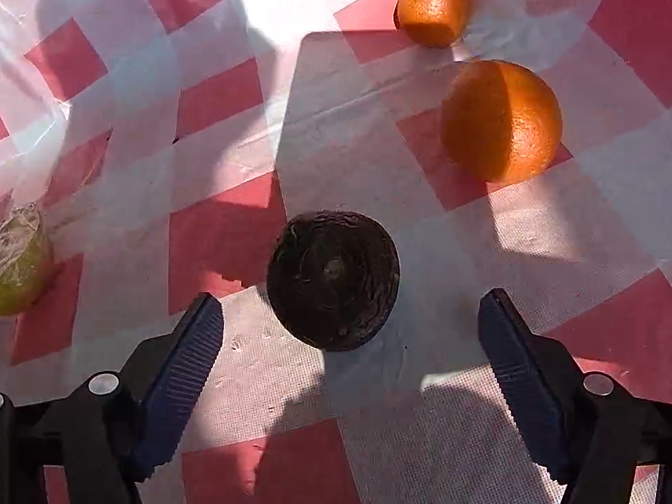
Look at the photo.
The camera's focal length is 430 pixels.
Looking at the dark round fruit at pixel <333, 278>, how wide is it?
A: 0.08 m
B: 0.04 m
B
What distance is the dark round fruit at pixel <333, 278> from the camera at?
A: 0.06 m
B: 0.12 m
B
